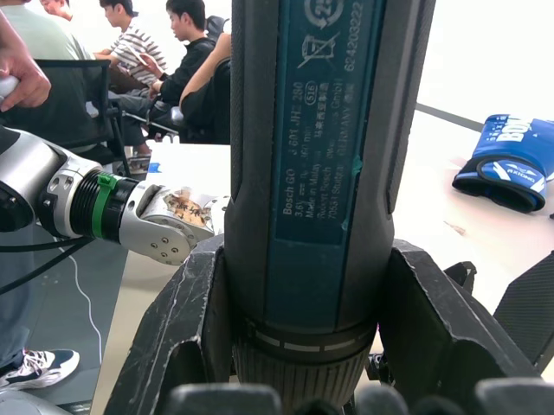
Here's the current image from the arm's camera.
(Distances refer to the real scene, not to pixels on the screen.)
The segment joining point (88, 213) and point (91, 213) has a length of 0.2 cm.
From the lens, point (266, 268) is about 6.7 cm away.
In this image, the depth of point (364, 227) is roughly 6.4 cm.
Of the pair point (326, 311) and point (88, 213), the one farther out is point (88, 213).
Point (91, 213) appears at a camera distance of 26.8 cm.
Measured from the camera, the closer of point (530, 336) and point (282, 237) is point (282, 237).
